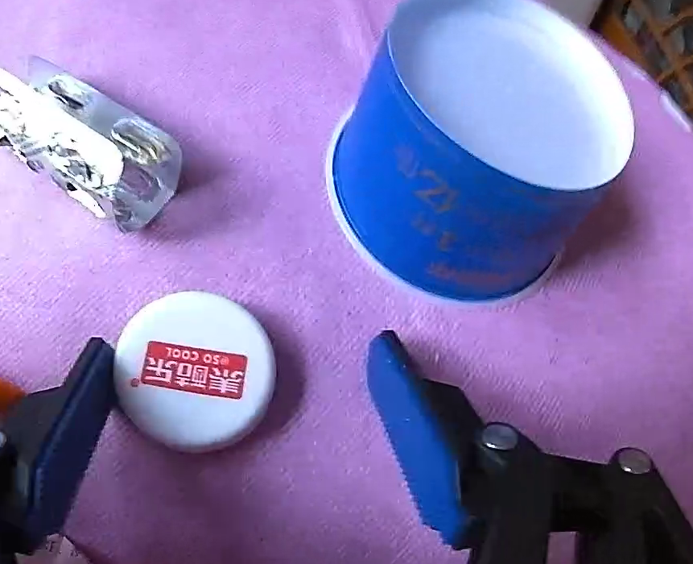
What is the direct line distance between the spot at pixel (3, 112) and the spot at pixel (641, 319)?
1. 0.211 metres
2. 0.136 metres
1. 0.211 metres

In this picture, how far from the camera is the spot at pixel (219, 10)?
1. 0.078 metres
2. 0.796 metres
3. 0.368 metres
4. 0.170 metres
4. 0.170 metres

Estimate how far from the lens the spot at pixel (3, 112) is.
1. 0.107 metres
2. 0.211 metres
3. 0.418 metres
1. 0.107 metres

Give the depth of the spot at pixel (108, 440) relative to the camera.
1. 0.072 metres
2. 0.109 metres
2. 0.109 metres

